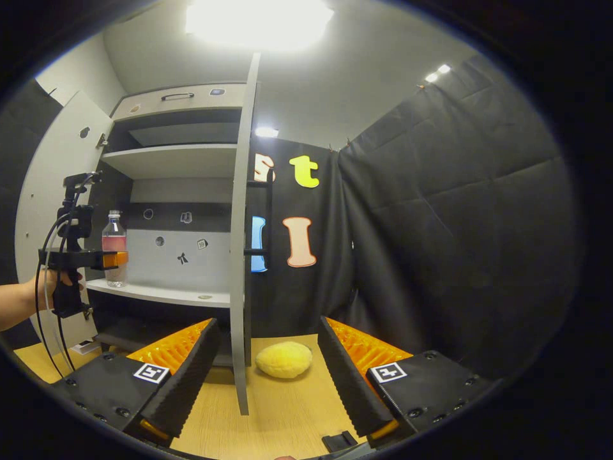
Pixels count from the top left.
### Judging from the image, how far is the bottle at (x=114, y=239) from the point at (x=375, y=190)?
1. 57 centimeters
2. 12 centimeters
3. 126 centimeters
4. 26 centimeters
3.

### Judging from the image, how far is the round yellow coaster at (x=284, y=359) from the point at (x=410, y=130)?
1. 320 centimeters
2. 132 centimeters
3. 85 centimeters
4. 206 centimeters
2.

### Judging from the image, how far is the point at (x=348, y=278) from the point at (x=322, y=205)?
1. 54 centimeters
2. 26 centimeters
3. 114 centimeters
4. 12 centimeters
1.

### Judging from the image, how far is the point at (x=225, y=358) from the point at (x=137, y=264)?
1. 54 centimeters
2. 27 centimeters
1.

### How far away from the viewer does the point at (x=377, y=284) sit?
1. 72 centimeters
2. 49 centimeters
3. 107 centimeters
3.

